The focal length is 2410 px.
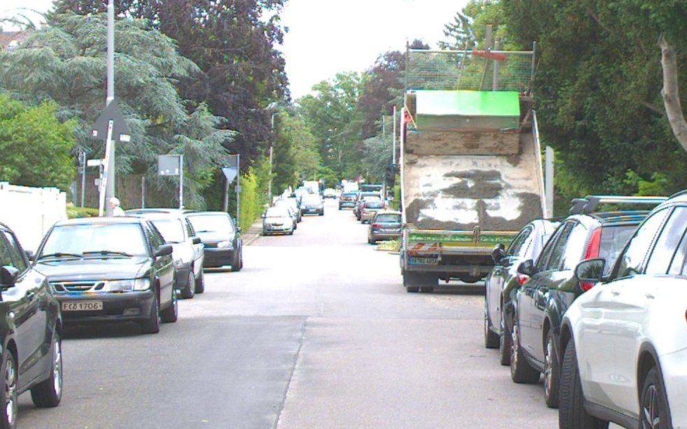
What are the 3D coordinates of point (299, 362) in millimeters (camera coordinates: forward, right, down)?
(23401, -425, 1429)

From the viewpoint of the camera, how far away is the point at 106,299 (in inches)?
1108

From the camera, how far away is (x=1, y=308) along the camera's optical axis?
16242 mm

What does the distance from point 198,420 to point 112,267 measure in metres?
11.4

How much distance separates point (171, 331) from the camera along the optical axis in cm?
2922

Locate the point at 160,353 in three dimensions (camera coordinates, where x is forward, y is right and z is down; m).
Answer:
(25.27, -1.92, 1.44)

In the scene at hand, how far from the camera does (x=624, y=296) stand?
1416 cm

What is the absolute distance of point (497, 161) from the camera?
43.4 metres

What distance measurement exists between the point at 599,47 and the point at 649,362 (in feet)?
105

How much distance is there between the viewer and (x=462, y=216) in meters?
41.8

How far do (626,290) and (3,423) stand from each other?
168 inches

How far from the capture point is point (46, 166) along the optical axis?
181 ft

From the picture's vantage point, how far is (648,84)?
41390 mm

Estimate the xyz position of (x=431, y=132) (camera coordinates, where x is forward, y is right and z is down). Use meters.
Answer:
(43.53, 1.58, -1.47)

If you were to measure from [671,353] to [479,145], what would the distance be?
31509 mm

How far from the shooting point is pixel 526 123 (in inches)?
1705
